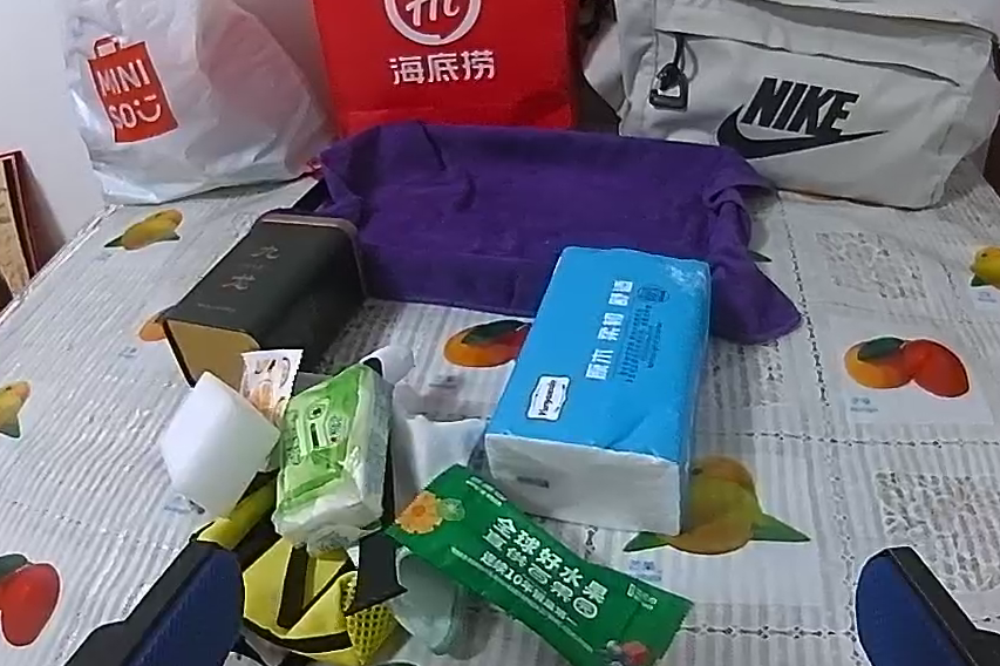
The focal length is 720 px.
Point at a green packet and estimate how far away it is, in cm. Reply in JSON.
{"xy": [610, 626], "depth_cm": 28.7}
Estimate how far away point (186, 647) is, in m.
0.084
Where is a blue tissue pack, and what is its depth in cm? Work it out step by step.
Location: (591, 425)
Endpoints: (512, 374), (695, 399)
Apparent span = √((695 - 512)² + (399 - 374)²) = 185 px
Physical span ≈ 8.7 cm
Distance = focal length · physical span / apparent span = 720 · 8.7 / 185 = 33.9 cm
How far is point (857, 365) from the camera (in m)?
0.415
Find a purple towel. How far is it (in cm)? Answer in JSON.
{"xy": [461, 213], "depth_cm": 56.9}
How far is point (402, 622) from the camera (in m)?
0.278
